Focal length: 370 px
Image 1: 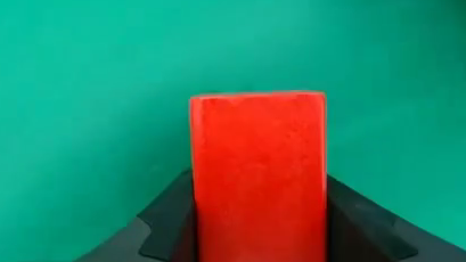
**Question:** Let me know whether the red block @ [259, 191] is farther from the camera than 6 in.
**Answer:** Nope.

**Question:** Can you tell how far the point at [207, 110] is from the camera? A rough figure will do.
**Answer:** 3 in.

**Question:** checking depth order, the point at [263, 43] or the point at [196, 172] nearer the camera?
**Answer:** The point at [196, 172].

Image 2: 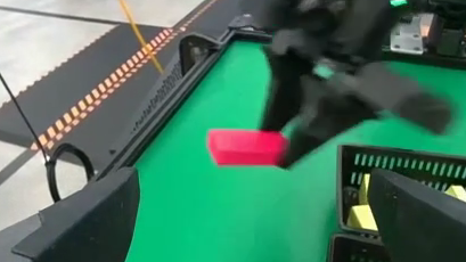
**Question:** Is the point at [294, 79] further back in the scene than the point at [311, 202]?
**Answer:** Nope.

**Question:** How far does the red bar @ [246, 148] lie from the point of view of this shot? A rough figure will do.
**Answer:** 11 in.

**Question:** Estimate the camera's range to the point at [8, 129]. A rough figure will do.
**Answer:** 74 in.

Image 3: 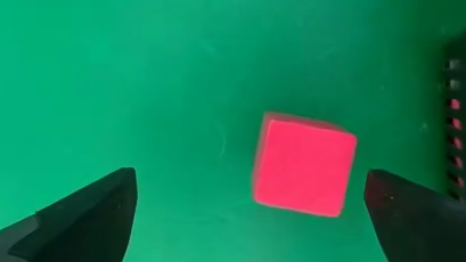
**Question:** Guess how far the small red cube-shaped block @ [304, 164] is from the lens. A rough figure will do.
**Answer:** 5 in.

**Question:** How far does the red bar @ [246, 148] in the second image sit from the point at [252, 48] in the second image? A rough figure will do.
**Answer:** 17 in.

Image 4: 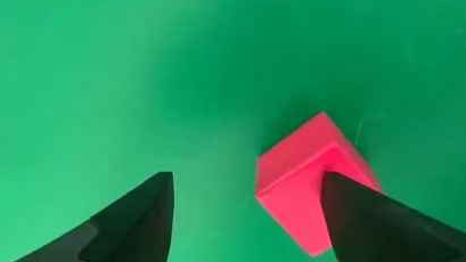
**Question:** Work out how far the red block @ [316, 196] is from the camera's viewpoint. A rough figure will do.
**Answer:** 4 in.

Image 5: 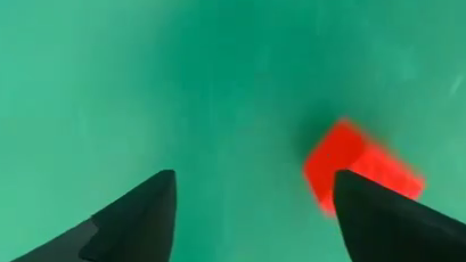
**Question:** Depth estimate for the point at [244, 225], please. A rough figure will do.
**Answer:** 7 in.

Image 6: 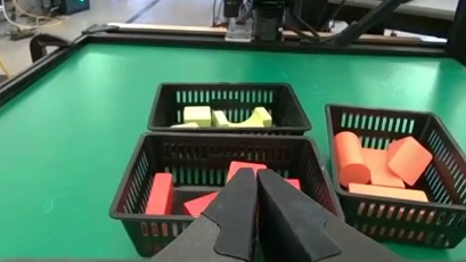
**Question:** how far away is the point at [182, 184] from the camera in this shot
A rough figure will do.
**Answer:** 14 in.

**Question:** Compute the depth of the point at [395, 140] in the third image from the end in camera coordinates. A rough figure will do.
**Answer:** 5 in.

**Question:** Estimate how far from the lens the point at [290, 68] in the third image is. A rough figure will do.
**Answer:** 6 in.

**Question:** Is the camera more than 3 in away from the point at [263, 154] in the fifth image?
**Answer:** Yep.

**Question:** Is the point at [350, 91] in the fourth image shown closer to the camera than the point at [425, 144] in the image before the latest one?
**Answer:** Yep.

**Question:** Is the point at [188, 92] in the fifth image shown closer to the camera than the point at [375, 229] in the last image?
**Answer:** Yep.

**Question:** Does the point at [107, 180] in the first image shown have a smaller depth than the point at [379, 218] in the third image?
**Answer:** Nope.

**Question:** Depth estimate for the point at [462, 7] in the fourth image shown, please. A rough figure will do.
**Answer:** 4 in.

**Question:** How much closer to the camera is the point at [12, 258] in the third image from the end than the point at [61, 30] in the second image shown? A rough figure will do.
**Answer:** 105 in.

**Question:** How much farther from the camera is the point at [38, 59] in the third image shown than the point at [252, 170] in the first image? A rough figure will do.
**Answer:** 3 in.

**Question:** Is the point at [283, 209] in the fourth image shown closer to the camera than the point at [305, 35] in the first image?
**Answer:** Yep.

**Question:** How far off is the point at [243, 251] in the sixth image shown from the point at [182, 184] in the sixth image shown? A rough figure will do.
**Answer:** 11 in.

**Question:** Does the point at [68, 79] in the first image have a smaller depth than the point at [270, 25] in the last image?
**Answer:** Yep.

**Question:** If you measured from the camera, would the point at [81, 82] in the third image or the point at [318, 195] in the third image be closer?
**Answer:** The point at [318, 195] in the third image.

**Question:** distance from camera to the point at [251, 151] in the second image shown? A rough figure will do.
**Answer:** 11 in.

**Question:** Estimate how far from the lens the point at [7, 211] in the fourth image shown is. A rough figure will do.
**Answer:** 6 in.

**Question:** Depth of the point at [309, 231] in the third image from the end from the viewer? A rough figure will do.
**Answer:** 5 in.

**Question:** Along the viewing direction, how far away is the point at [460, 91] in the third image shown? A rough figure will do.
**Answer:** 5 in.

